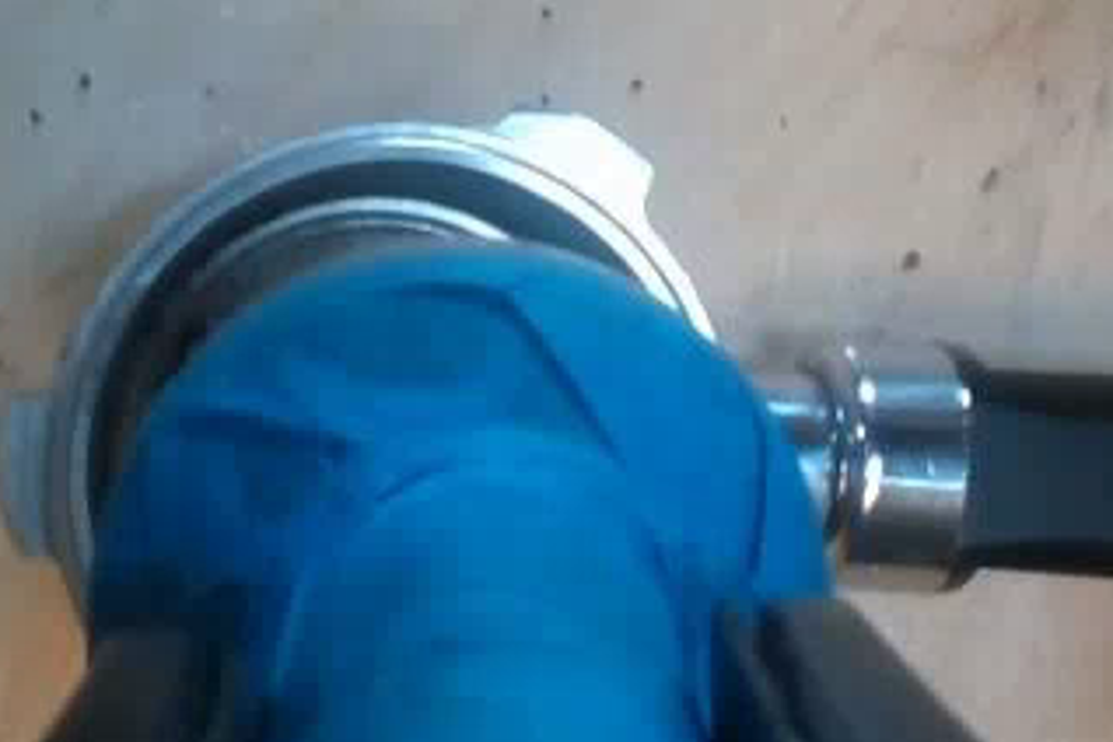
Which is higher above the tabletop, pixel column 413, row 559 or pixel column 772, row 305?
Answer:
Pixel column 413, row 559
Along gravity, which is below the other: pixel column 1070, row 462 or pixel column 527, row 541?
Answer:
Pixel column 1070, row 462
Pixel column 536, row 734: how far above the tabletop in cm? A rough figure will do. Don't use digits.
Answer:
Twelve centimetres
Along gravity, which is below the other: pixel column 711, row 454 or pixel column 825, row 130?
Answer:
Pixel column 825, row 130
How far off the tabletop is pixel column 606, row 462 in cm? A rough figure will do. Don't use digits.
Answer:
Nine centimetres
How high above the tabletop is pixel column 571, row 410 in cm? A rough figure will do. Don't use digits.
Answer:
Eight centimetres
